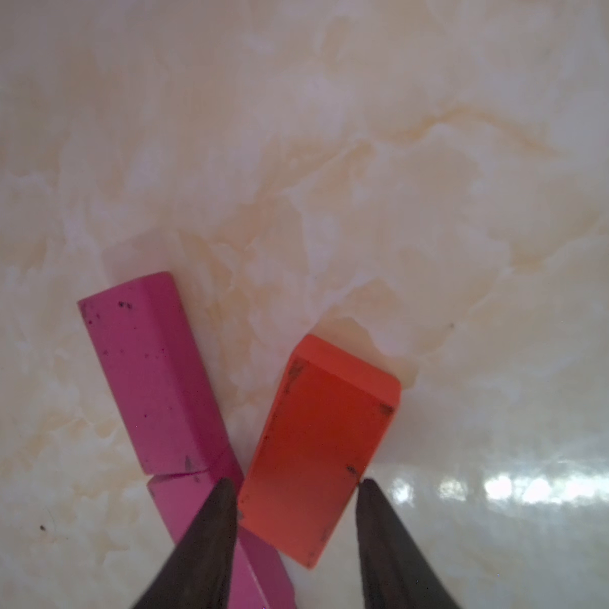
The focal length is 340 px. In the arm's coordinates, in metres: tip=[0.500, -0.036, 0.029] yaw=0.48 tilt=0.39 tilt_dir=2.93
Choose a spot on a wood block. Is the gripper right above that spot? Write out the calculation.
Wood block: at (335, 404)
Spot straight below the gripper: (297, 494)
Gap right in the image ≈ 0.011 m
Gap up in the image ≈ 0.027 m
Image right, in the arm's axes = (cos(yaw), sin(yaw)) = (cos(0.48), sin(0.48)) = (0.887, 0.462)
Image up, in the arm's axes = (-sin(yaw), cos(yaw)) = (-0.462, 0.887)
Move = gap right × image right + gap up × image up = 0.011 × (0.887, 0.462) + 0.027 × (-0.462, 0.887) = (-0.003, 0.029) m
New position = tip + move = (0.500, -0.036) + (-0.003, 0.029) = (0.497, -0.007) m
Length of the move = √((-0.003)² + 0.029²) = 0.029 m
Lined up (within 0.02 m)? 0.029 ≥ 0.02, so no
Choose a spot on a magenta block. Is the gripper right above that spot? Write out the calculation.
Magenta block: at (135, 320)
Spot straight below the gripper: (297, 494)
Gap right in the image ≈ -0.051 m
Gap up in the image ≈ 0.042 m
Image right, in the arm's axes = (cos(yaw), sin(yaw)) = (cos(0.48), sin(0.48)) = (0.887, 0.462)
Image up, in the arm's axes = (-sin(yaw), cos(yaw)) = (-0.462, 0.887)
Move = gap right × image right + gap up × image up = -0.051 × (0.887, 0.462) + 0.042 × (-0.462, 0.887) = (-0.065, 0.014) m
New position = tip + move = (0.500, -0.036) + (-0.065, 0.014) = (0.435, -0.022) m
Length of the move = √((-0.065)² + 0.014²) = 0.066 m
Lined up (within 0.02 m)? 0.066 ≥ 0.02, so no
